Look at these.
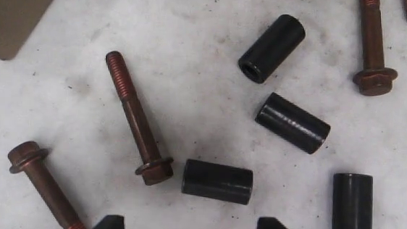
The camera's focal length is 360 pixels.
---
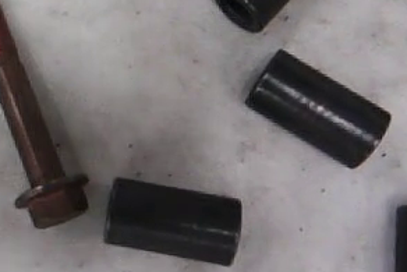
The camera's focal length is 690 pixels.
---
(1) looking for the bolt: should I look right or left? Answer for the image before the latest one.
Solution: Left.
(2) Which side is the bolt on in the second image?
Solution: Left.
